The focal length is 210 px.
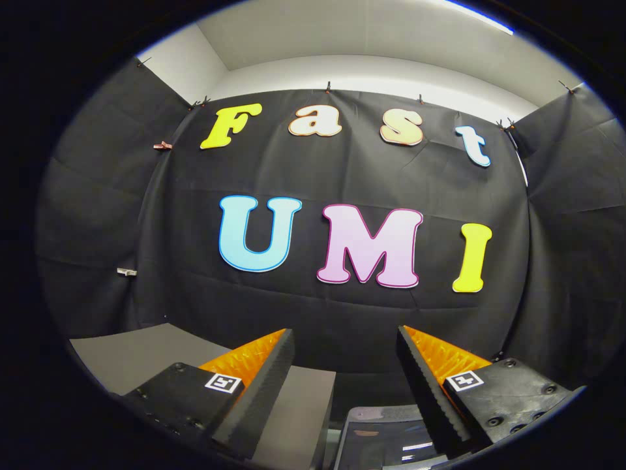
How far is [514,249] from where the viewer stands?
0.631 m

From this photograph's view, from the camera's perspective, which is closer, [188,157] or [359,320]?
[359,320]

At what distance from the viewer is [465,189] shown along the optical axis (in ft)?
2.340

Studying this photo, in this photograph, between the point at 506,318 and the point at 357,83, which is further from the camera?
the point at 357,83

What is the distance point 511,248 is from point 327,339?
35.60 inches

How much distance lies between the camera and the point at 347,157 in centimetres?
79.6

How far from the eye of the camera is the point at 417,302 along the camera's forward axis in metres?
0.661

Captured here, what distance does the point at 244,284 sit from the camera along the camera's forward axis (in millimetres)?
758

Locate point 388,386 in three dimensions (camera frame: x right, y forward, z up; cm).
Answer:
(26.7, 60.3, -69.0)

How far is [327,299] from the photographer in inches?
27.95

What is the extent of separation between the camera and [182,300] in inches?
30.96

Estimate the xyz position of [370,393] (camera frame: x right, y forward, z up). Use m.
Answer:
(0.194, 0.606, -0.734)

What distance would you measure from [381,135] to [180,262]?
107.7 centimetres

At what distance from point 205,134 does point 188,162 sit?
19.5 centimetres

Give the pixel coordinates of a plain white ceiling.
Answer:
(381, 45)

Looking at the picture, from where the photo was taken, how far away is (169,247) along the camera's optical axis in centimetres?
83.1

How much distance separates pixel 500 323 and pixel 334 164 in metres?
1.066

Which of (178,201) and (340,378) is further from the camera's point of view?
(178,201)
